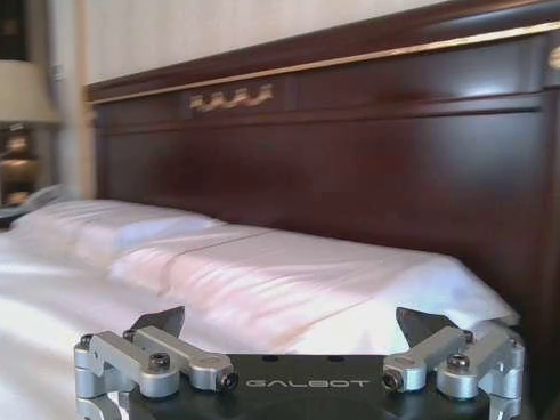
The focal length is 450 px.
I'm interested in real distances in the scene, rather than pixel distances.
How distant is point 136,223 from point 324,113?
62.6cm

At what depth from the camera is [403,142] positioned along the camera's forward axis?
1.01m

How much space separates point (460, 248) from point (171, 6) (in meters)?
1.32

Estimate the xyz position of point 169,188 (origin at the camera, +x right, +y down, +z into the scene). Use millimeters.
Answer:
(-415, -79, 1666)

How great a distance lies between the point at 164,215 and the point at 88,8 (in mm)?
1276

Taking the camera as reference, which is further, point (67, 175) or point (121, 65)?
point (67, 175)

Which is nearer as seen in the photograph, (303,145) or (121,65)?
(303,145)

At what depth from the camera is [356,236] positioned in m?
1.12

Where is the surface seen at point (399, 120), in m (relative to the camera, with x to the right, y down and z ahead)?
(0.269, -0.202, 1.014)

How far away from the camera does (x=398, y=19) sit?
992mm

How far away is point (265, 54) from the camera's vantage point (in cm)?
125.1

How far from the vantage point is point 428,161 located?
97.7 centimetres

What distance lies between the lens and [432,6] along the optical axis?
94.9cm

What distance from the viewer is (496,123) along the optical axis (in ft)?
2.87

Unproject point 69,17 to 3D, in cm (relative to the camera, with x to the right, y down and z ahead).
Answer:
(-106.3, -96.9, 221.8)

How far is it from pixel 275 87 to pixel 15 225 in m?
1.14

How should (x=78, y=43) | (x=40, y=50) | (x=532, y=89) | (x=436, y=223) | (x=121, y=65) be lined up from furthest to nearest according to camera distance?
1. (x=40, y=50)
2. (x=78, y=43)
3. (x=121, y=65)
4. (x=436, y=223)
5. (x=532, y=89)

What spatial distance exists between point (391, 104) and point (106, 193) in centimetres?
144.3

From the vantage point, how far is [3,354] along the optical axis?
65.9 centimetres

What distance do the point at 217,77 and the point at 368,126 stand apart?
1.860 feet

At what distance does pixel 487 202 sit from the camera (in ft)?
2.94

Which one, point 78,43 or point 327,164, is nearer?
point 327,164

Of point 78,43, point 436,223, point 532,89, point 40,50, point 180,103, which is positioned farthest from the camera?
point 40,50
